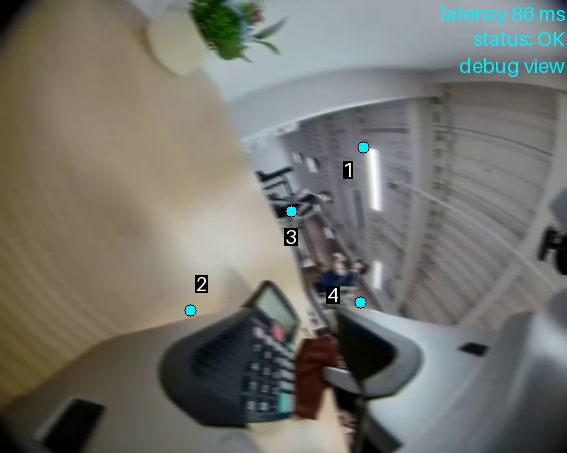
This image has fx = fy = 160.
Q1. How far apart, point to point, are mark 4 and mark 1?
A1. The distance from mark 4 to mark 1 is 4.25 m.

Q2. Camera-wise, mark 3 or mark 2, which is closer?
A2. Checking mark 3 against mark 2, the one with less depth is mark 2.

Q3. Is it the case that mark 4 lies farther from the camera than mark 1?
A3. Yes.

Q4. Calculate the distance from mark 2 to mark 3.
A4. The distance from mark 2 to mark 3 is 2.63 m.

